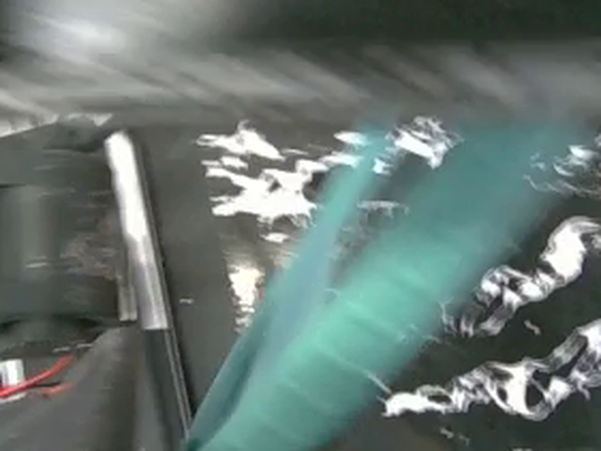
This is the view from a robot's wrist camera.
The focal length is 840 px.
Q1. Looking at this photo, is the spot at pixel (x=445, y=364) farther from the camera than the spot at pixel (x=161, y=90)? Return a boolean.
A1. true

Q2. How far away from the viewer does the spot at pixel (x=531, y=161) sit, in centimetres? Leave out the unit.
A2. 7.1

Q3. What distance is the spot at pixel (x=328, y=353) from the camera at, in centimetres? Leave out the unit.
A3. 8.1

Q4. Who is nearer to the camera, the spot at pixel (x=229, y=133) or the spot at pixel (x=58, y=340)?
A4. spot at pixel (x=58, y=340)

